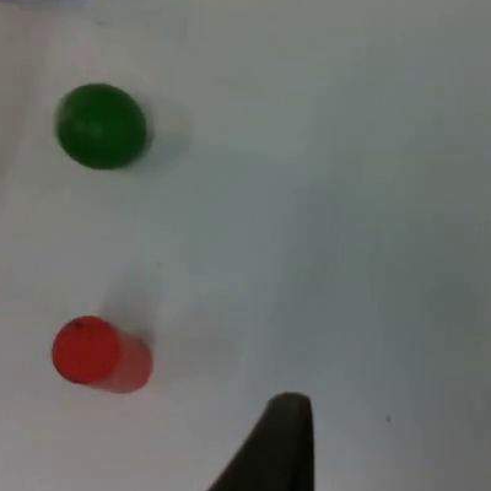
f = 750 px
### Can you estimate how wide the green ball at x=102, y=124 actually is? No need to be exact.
approximately 4 centimeters

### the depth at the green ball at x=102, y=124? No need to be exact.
approximately 37 centimeters

